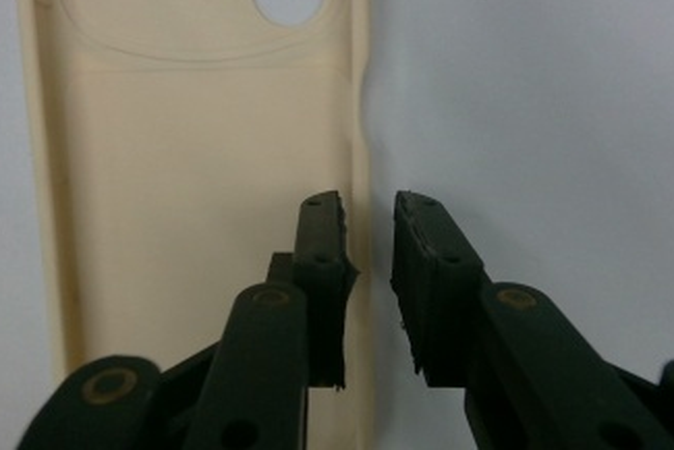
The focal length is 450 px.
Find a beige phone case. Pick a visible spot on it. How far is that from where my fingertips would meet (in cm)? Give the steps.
Where the fingertips would meet: at (364, 226), depth ≈ 11.2 cm
Beige phone case: at (193, 100), depth ≈ 11.2 cm
Forward = object depth − fingertip depth = 11.2 − 11.2 = 0.0 cm
Right of the fingertips ≈ -4.2 cm
Down from the fingertips ≈ -3.1 cm
Total distance = √(forward² + right² + down²) = √(0.0² + (-4.2)² + (-3.1)²) = 5.2 cm
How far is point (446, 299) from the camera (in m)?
0.071
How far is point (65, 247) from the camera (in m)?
0.116
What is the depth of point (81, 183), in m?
0.115
